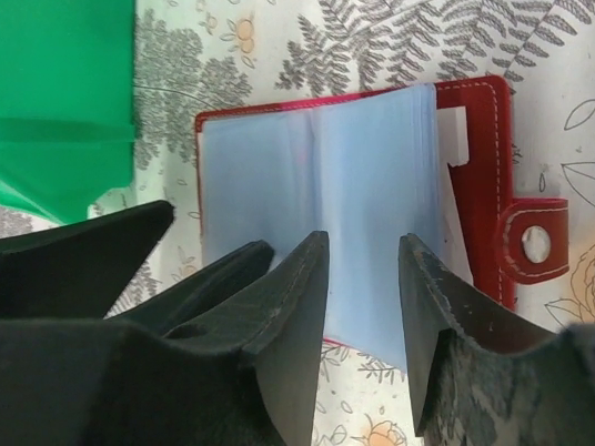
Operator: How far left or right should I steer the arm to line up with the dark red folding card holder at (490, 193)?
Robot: right: 4.2 centimeters
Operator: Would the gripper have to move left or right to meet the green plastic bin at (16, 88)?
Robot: left
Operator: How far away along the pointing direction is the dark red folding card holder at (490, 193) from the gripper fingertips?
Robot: 1.9 centimeters
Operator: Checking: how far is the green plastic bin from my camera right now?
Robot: 22.5 centimeters
